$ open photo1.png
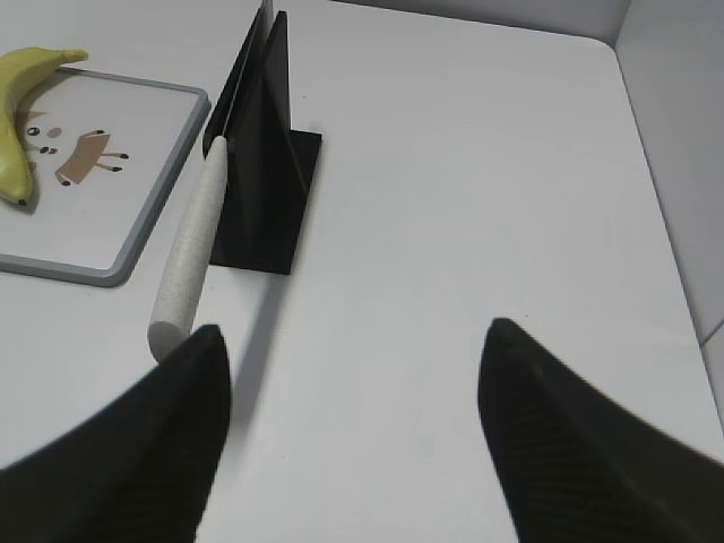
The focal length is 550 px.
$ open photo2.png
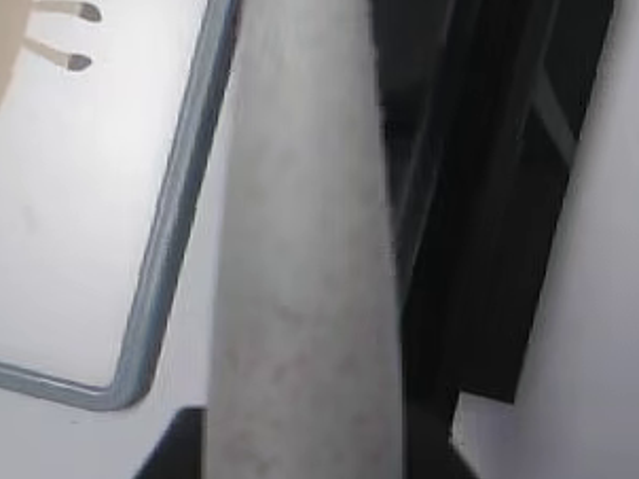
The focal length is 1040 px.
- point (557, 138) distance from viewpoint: 10.6 inches.
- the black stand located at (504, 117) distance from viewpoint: 8.0 inches.
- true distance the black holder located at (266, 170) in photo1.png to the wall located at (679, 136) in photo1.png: 13.7 inches.
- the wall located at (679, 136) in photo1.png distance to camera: 18.7 inches.
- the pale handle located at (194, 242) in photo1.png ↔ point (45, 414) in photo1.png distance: 6.1 inches.
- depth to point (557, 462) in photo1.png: 3.3 inches.
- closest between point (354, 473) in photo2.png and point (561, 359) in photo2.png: Point (354, 473) in photo2.png.
